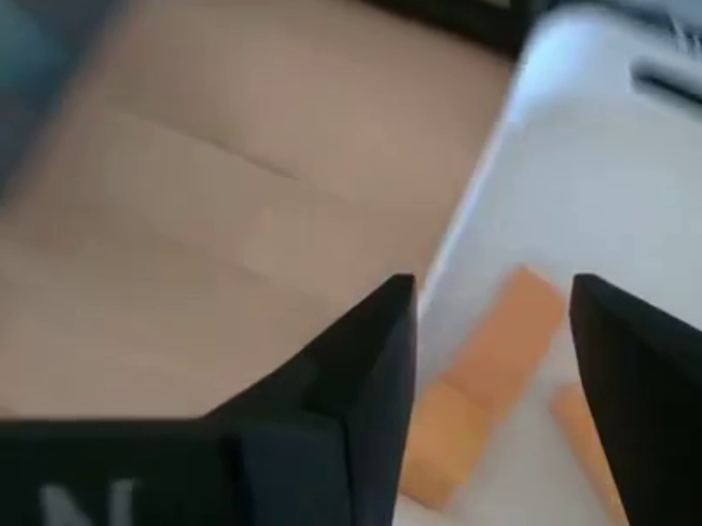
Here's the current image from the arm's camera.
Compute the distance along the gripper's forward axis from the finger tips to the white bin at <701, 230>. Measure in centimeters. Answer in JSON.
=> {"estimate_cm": 15.0}
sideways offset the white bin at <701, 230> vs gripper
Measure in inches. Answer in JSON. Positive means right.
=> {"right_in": 4.5}
